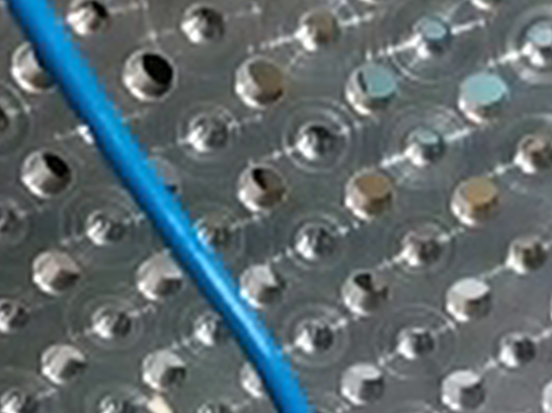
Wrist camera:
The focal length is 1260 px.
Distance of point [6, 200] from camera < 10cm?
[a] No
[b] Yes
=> a
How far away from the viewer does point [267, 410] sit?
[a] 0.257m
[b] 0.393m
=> a
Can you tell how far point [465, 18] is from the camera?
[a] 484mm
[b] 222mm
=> b
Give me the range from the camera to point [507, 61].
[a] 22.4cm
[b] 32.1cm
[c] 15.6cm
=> a
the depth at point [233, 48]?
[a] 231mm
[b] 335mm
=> a
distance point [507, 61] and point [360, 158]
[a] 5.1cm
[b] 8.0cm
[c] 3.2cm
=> c
